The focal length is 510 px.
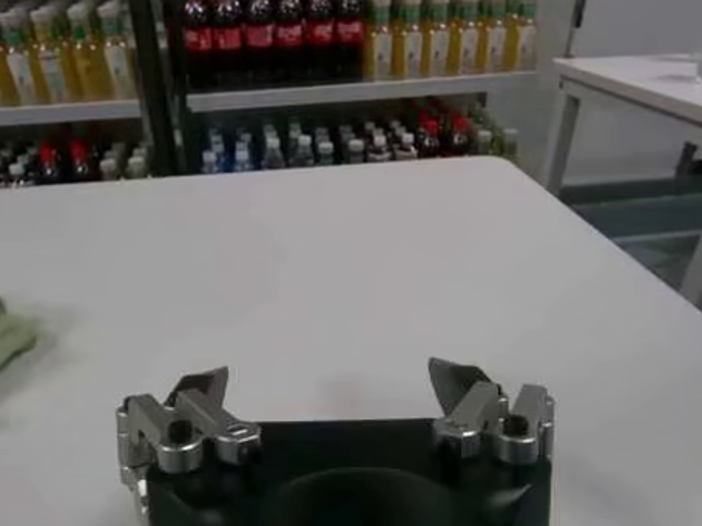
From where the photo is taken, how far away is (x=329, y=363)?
1.054ft

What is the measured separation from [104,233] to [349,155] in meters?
0.949

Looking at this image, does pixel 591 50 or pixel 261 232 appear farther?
pixel 591 50

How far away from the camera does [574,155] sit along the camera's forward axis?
7.372ft

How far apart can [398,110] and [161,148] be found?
0.713m

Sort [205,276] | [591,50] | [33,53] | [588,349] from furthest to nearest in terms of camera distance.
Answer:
1. [591,50]
2. [33,53]
3. [205,276]
4. [588,349]

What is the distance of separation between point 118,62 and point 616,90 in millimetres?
1058

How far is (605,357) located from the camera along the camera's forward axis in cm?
33.1

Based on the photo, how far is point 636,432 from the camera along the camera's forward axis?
0.280 meters

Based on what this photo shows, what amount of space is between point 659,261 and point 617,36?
1.068 m

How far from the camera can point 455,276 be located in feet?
1.338

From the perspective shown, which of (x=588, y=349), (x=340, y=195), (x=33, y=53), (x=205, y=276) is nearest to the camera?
(x=588, y=349)

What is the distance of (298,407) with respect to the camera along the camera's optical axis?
0.948 ft

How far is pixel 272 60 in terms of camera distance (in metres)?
1.224

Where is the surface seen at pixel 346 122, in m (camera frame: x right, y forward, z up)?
(-0.016, 1.501, 0.410)

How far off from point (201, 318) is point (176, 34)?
1.024 m

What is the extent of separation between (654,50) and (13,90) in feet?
7.229

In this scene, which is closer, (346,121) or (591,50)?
(346,121)

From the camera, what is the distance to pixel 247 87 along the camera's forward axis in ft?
3.982

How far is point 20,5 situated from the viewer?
3.782 feet

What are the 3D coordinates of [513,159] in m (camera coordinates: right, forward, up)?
(0.441, 1.429, 0.283)

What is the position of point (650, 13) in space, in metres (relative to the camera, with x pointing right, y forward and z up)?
(1.115, 1.975, 0.934)

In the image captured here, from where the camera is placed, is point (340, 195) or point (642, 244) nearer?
point (340, 195)
